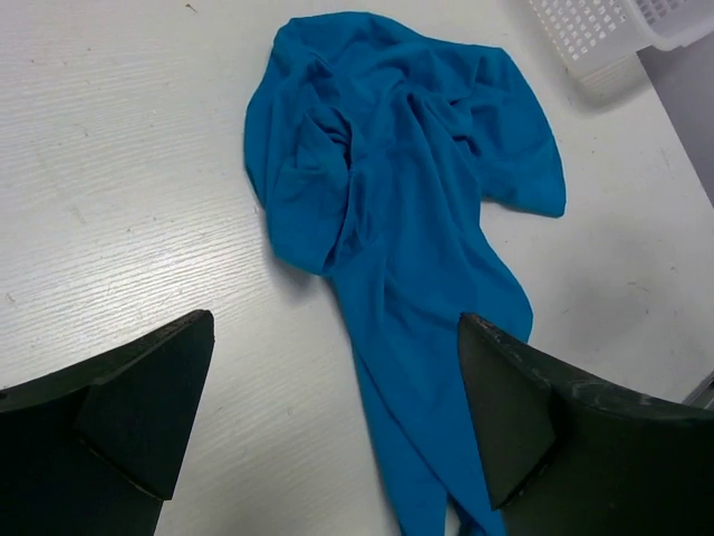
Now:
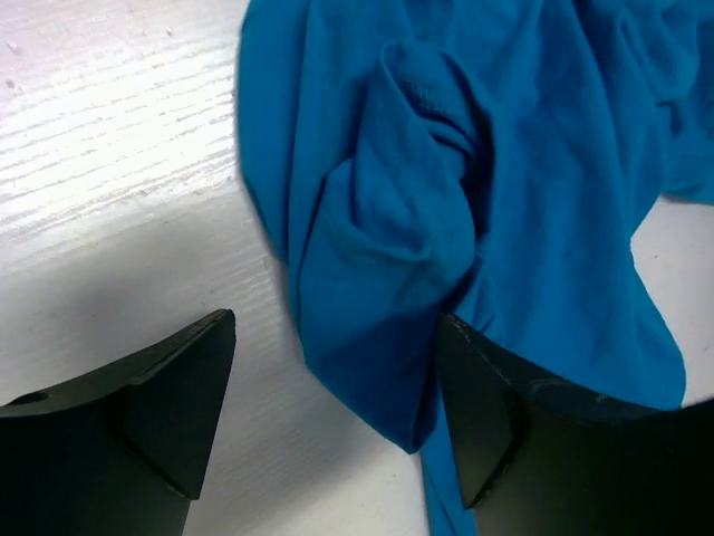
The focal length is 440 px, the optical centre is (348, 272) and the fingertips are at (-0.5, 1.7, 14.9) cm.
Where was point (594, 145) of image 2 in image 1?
[419, 153]
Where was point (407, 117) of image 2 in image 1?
[315, 129]
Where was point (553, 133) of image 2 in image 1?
[402, 151]
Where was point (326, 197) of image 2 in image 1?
[282, 166]
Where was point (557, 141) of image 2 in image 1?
[403, 154]
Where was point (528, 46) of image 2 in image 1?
[383, 115]
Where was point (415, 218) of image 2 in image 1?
[318, 161]
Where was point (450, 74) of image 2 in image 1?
[333, 112]
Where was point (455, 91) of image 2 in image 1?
[336, 118]
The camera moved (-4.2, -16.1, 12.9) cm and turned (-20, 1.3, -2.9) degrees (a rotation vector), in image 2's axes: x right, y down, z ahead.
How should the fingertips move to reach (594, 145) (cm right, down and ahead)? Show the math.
Match in image 1: (419, 153)
Lens distortion: small
With the camera's turn undone = (419, 153) rotated by (20, -1.3, 2.9) degrees = (432, -32)
Shift in y = -32 - 145 = -177 px
Pixels from centre = -32 - 272 = -304 px
Depth = (focal length × move down - pixels from centre × move ahead) / shift = (440 × (-16.1) - (-304) × 12.9) / (-177) = (-7084 - (-3921.6)) / (-177) = -3162.4 / (-177) = 17.9 cm
Right of the camera = (x - centre x) × depth / focal length = (594 - 348) × 17.9 / 440 = 10.0 cm
Down from the camera = (y - centre y) × depth / focal length = (145 - 272) × 17.9 / 440 = -5.2 cm
From the fingertips = (right, down, depth) - fingertips = (10.0, -5.2, 17.9) - (-0.5, 1.7, 14.9) = (10.5, -6.9, 3.0) cm
If I closed now, would that point be between the fingertips? no
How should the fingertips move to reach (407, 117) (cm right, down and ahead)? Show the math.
Match in image 1: (315, 129)
Lens distortion: small
With the camera's turn undone = (315, 129) rotated by (20, -1.3, 2.9) degrees = (310, -75)
Shift in y = -75 - 117 = -192 px
Pixels from centre = -75 - 272 = -347 px
Depth = (focal length × move down - pixels from centre × move ahead) / shift = (440 × (-16.1) - (-347) × 12.9) / (-192) = (-7084 - (-4476.3)) / (-192) = -2607.7 / (-192) = 13.6 cm
Right of the camera = (x - centre x) × depth / focal length = (407 - 348) × 13.6 / 440 = 1.8 cm
Down from the camera = (y - centre y) × depth / focal length = (117 - 272) × 13.6 / 440 = -4.8 cm
From the fingertips = (right, down, depth) - fingertips = (1.8, -4.8, 13.6) - (-0.5, 1.7, 14.9) = (2.3, -6.5, -1.3) cm
If I closed now, would that point be between the fingertips? no
